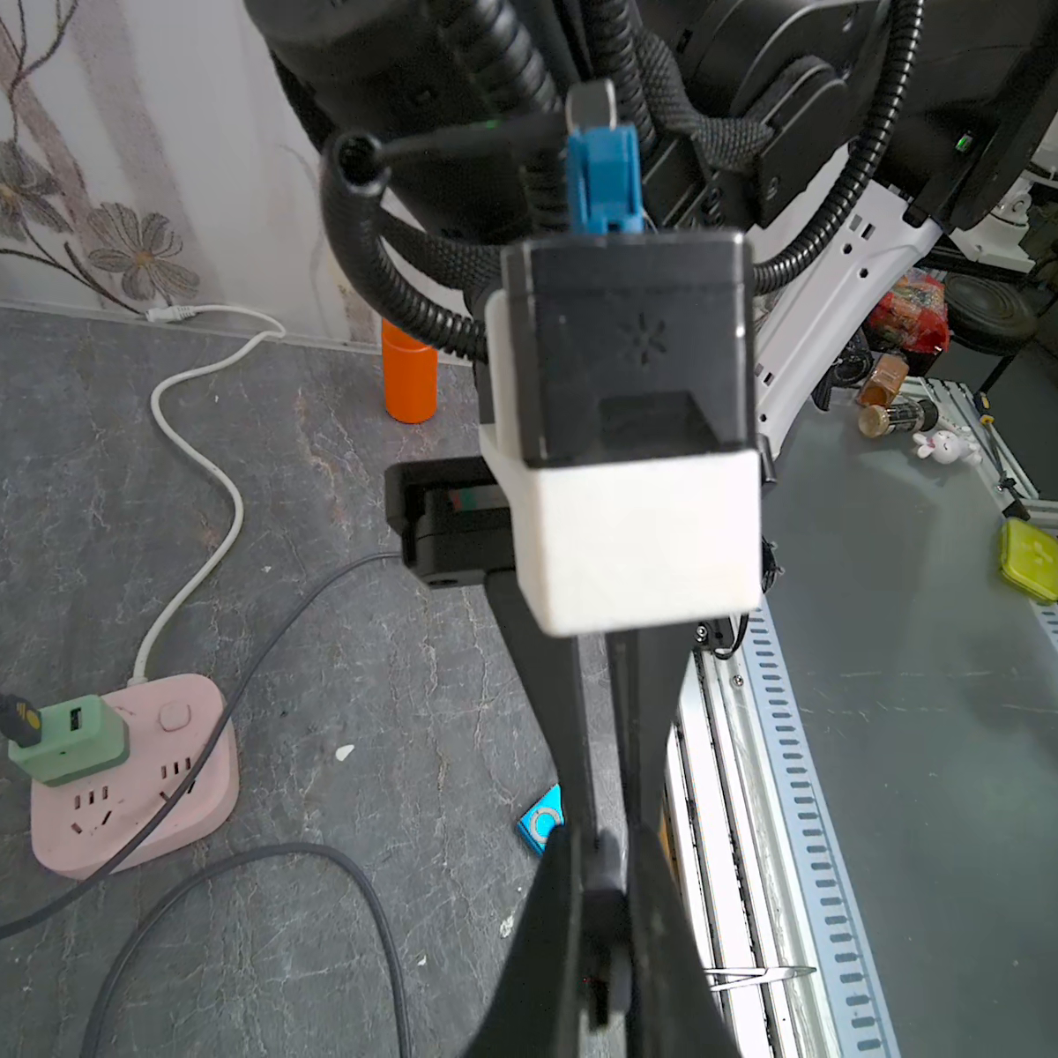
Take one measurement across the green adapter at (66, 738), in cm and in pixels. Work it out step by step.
Actual size ≈ 4.4 cm
Edges: (55, 704), (80, 778)
Size in the image = √((80 − 55)² + (778 − 704)²) = 78 px
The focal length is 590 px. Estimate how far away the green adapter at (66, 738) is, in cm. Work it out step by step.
Depth = focal length × actual size / size in the image = 590 × 4.4 / 78 = 33.3 cm
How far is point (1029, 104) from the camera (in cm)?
30.6
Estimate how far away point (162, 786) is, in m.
0.36
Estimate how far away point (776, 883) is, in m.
0.43
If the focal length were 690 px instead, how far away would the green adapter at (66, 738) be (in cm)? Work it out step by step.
Depth = focal length × actual size / size in the image = 690 × 4.4 / 78 = 38.9 cm
